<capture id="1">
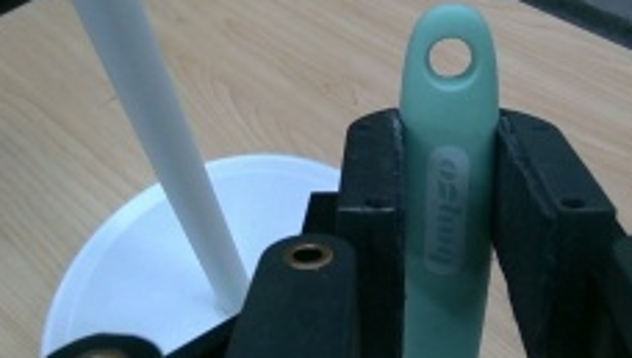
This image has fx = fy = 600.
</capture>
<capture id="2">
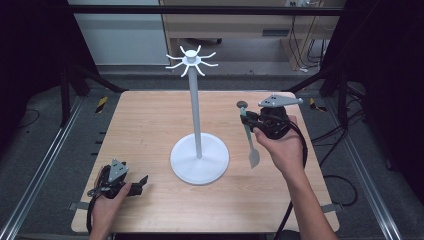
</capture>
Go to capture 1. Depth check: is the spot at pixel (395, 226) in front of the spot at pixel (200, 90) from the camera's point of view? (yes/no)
Yes.
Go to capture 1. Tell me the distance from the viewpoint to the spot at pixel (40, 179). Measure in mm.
433 mm.
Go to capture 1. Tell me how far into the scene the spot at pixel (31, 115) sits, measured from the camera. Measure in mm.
473 mm.
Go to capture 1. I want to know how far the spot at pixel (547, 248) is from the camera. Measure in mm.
74 mm.
